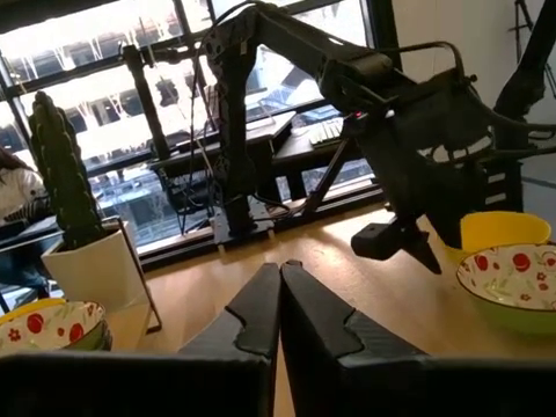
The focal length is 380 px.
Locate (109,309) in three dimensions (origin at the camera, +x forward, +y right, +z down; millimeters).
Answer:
(545, -256, 154)

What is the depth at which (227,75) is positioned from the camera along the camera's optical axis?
24.63 inches

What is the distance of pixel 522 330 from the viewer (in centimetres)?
36.2

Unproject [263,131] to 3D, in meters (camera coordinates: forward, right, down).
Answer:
(1.290, -0.053, -0.263)

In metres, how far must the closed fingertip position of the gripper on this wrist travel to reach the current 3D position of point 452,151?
0.37

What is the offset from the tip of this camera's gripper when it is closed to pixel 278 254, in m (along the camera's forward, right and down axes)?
(0.574, -0.001, 0.063)

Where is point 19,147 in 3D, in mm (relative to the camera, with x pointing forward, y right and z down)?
(2968, -2189, -515)

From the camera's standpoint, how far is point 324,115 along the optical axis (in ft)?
11.02

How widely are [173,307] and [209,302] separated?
0.06 metres

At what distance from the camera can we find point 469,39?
3014 millimetres

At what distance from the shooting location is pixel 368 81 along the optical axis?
43.9 cm

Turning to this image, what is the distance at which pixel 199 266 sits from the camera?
2.349 ft

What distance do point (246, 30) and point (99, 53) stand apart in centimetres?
296.9

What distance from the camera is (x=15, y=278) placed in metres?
2.38

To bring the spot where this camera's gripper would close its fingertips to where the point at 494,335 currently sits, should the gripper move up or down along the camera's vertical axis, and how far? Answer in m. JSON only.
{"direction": "down", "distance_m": 0.105}

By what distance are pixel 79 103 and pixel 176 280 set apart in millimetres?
2953

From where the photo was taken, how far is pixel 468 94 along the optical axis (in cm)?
40.0

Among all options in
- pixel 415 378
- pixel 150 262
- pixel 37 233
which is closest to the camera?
pixel 415 378

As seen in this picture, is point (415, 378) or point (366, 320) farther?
point (366, 320)

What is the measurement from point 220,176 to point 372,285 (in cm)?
37.2

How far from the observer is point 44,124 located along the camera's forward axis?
50.8 cm

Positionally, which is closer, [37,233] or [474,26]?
[37,233]

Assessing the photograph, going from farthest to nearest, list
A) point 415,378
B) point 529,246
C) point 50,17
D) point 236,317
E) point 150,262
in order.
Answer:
point 50,17 → point 150,262 → point 529,246 → point 236,317 → point 415,378

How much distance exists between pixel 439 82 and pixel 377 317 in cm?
26.7

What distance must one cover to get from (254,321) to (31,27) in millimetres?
3694

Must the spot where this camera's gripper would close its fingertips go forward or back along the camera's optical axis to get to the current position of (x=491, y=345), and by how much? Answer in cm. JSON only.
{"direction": "forward", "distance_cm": 26.3}

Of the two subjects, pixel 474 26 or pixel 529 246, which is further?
pixel 474 26
